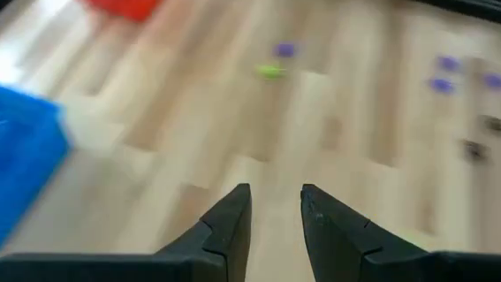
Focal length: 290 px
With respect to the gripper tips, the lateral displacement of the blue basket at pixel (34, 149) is 20.3 cm to the left.
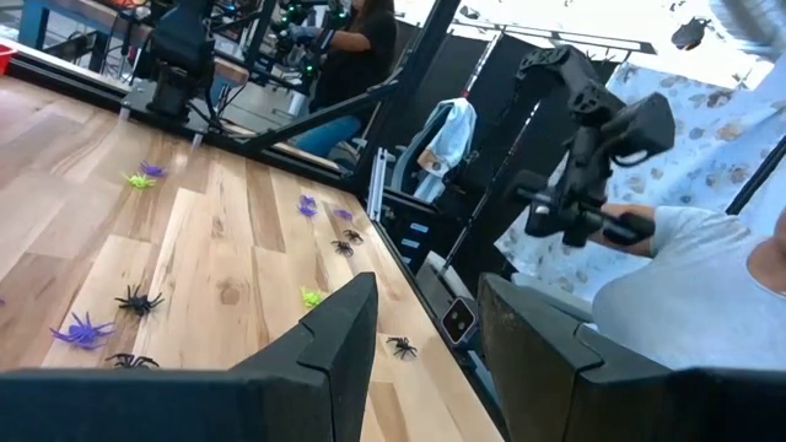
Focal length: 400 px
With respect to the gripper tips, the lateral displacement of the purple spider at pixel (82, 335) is 22.4 cm to the left.
